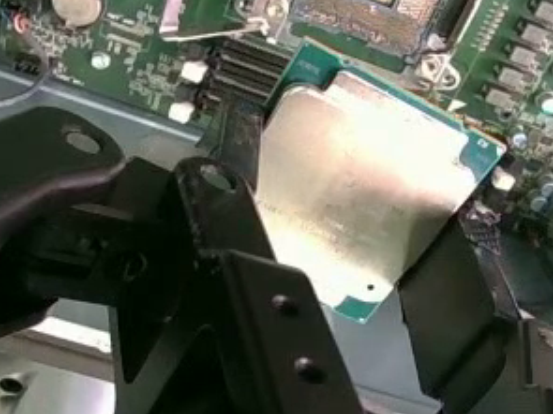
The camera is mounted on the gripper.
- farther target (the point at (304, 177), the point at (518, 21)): point at (518, 21)
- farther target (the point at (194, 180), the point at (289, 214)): point at (289, 214)
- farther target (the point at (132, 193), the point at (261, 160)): point at (261, 160)
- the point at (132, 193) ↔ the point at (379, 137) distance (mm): 52
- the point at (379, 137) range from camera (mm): 141
